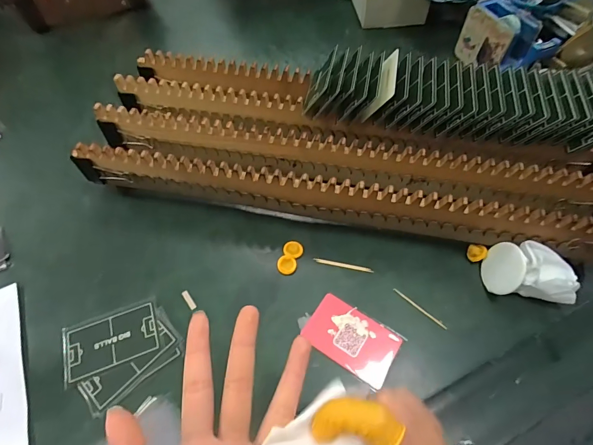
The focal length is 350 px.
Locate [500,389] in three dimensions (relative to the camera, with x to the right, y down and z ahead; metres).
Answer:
(0.194, 0.158, 0.327)

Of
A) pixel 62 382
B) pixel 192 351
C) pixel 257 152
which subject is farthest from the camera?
pixel 257 152

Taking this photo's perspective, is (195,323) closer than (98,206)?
Yes

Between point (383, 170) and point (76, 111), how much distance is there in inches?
17.25

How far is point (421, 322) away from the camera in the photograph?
1.142 ft

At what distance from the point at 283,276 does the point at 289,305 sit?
0.105ft

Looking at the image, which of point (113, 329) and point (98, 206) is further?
point (98, 206)

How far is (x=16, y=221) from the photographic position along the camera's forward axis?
0.421 meters

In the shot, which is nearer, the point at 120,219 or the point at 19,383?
the point at 19,383

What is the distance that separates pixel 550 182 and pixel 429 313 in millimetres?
181

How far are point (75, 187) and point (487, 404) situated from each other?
0.511 metres

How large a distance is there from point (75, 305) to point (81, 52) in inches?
17.45

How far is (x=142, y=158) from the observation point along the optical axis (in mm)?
371

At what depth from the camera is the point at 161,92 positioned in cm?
43.8

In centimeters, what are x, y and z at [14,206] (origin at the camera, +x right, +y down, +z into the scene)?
(-33.2, -1.9, 43.2)

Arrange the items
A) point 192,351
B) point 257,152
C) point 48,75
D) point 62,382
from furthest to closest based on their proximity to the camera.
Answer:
point 48,75, point 257,152, point 62,382, point 192,351

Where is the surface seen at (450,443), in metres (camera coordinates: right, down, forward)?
(0.134, 0.192, 0.301)

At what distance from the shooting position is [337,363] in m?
0.329

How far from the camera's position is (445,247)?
0.386 metres

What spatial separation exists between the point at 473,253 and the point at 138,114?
40.2cm

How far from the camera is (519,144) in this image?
377mm

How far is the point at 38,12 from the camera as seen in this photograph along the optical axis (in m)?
0.602

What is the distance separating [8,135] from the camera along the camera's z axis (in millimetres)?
497
